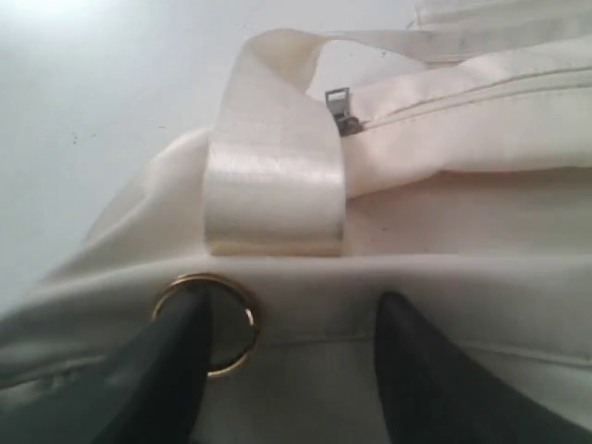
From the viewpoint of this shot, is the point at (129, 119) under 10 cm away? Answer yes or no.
No.

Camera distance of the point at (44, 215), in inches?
Maybe 12.4 in.

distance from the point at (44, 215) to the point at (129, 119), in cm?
roughly 8.7 cm

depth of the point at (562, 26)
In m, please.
Somewhere near 0.245 m.

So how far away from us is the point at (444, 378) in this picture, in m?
Close to 0.079 m.

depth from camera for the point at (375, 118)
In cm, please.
The camera is 17.8 cm from the point at (375, 118).

